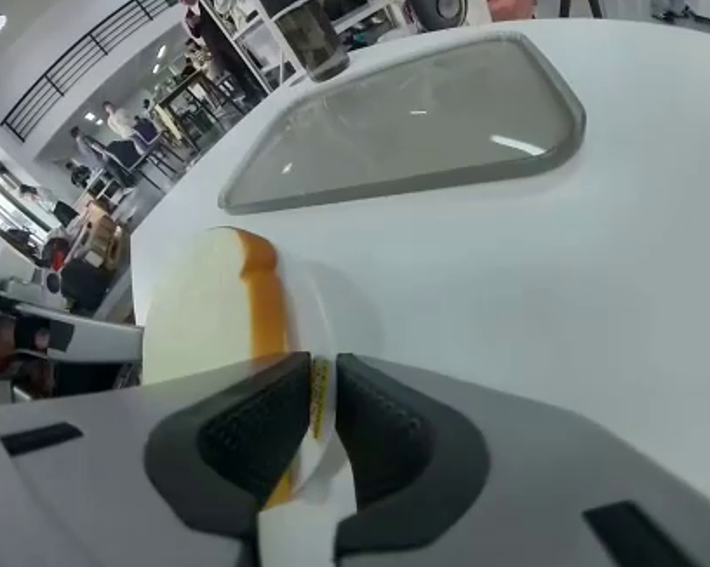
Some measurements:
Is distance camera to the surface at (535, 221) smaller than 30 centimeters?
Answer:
Yes
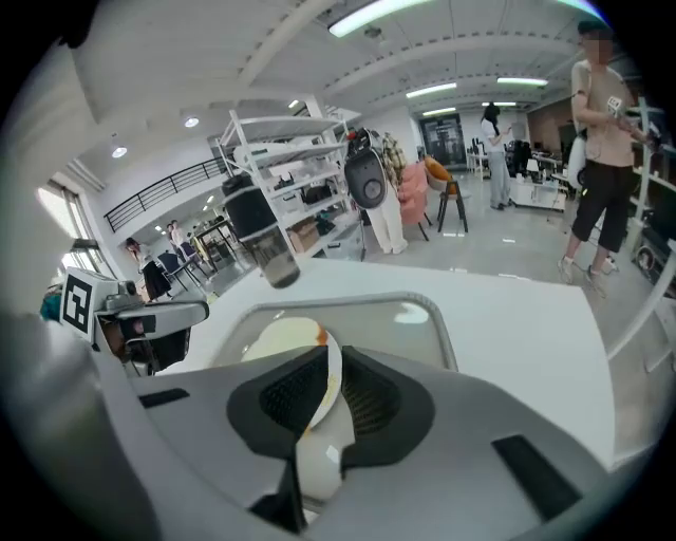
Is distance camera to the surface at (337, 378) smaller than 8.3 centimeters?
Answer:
No
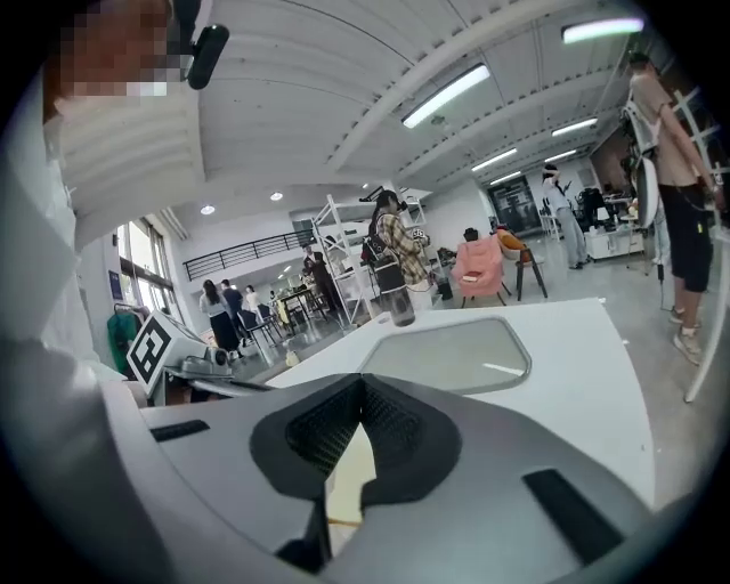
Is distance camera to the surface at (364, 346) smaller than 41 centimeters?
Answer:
No
